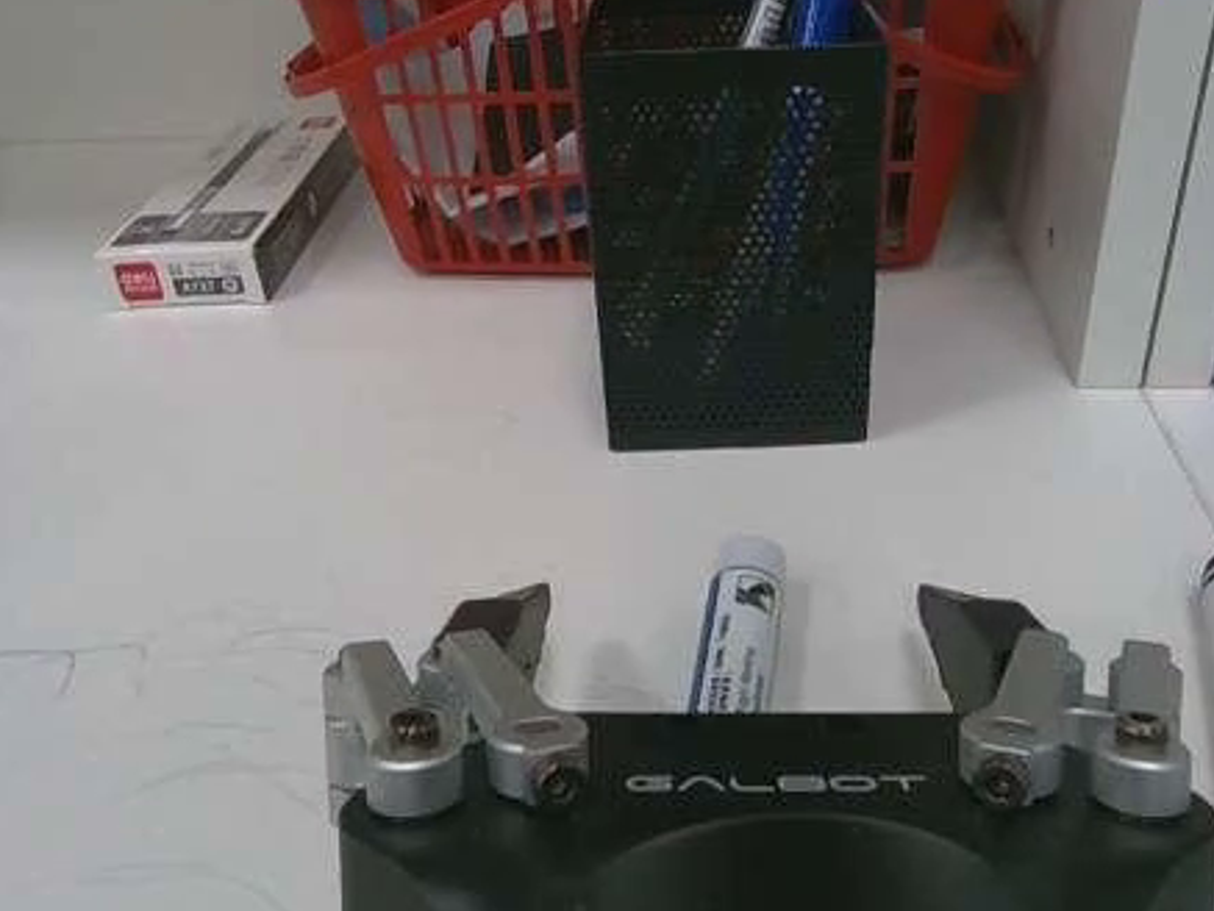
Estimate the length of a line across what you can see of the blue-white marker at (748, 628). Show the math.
True size ~ 1.6 cm
Edge pixels: (703, 621), (779, 633)
Size in the image = sqrt((779 - 703)**2 + (633 - 621)**2) = 77 px
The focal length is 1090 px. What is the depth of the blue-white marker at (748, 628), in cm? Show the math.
Distance from the camera = focal length * true size / size in the image = 1090 * 1.6 / 77 = 22.6 cm
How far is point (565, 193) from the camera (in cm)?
36.5
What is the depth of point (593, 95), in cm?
24.9
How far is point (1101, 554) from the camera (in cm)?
25.7
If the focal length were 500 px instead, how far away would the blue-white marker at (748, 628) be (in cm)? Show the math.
Distance from the camera = focal length * true size / size in the image = 500 * 1.6 / 77 = 10.4 cm
